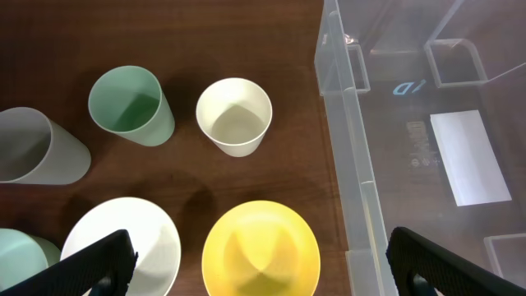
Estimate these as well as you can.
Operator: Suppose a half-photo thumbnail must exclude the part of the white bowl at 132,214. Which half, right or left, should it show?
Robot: right
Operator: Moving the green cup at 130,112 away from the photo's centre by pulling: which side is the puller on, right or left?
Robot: left
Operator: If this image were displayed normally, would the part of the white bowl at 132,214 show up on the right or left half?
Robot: left
